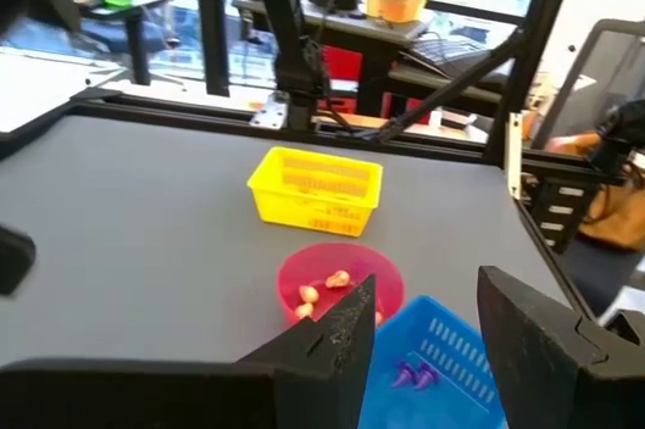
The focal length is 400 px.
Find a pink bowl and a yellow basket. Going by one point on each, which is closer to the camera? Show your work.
Pink bowl: pixel (324, 258), depth ≈ 42.2 cm
Yellow basket: pixel (313, 177), depth ≈ 57.0 cm
Comparison: 42.2 < 57.0
Closer to the camera: pink bowl
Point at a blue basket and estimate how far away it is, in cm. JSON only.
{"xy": [424, 334], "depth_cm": 36.1}
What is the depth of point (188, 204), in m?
0.509
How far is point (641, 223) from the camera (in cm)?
111.4
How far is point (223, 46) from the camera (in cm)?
221.7
